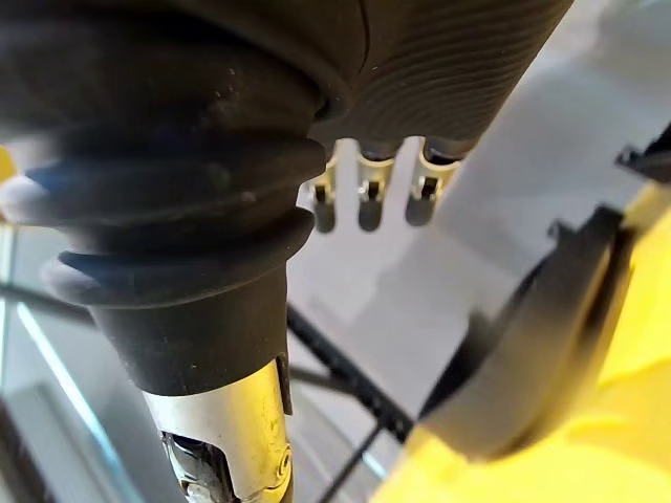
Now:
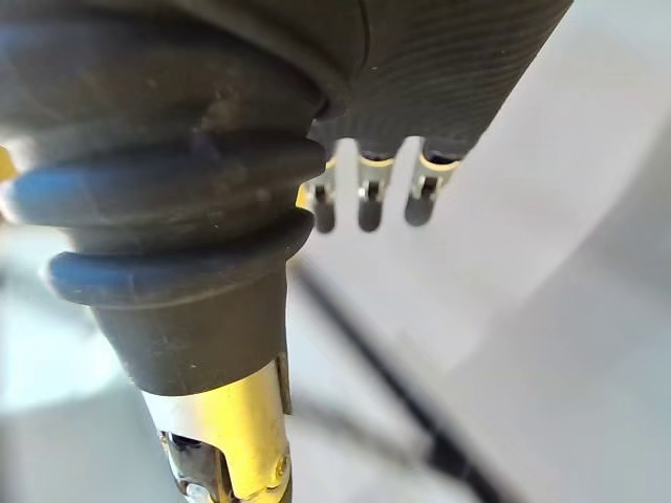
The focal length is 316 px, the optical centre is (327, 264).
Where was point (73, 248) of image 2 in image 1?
on the gripper
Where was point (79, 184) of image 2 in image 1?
on the gripper
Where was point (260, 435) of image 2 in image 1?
on the gripper
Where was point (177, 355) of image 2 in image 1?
on the gripper
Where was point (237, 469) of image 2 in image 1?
on the gripper
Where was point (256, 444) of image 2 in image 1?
on the gripper
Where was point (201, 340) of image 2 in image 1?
on the gripper
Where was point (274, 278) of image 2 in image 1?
on the gripper
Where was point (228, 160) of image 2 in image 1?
on the gripper
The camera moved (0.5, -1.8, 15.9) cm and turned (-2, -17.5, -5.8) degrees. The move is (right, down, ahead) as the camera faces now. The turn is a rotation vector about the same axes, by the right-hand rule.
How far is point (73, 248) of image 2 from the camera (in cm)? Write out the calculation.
Same point in image 1: it moves with the camera, so can't triangulate
Depth ≈ 5.5 cm
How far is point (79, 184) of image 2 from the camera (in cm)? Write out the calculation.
Same point in image 1: it moves with the camera, so can't triangulate
Depth ≈ 4.5 cm
